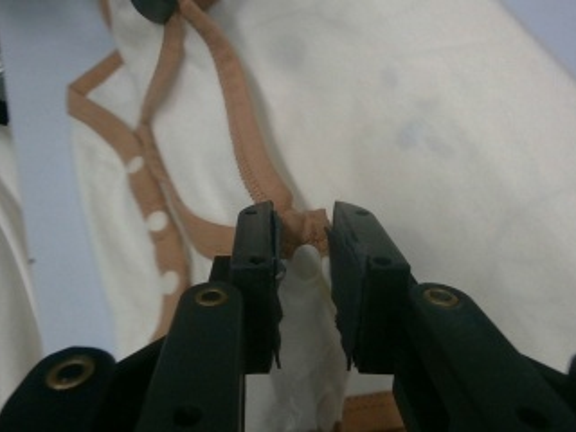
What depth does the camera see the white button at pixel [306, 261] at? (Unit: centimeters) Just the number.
12.5

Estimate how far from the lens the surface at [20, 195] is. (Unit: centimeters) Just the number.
17.0

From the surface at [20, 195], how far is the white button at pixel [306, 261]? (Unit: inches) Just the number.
5.4

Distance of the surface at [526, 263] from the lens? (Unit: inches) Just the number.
5.6

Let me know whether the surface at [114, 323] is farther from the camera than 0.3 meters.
no

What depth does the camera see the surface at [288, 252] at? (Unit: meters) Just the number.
0.126

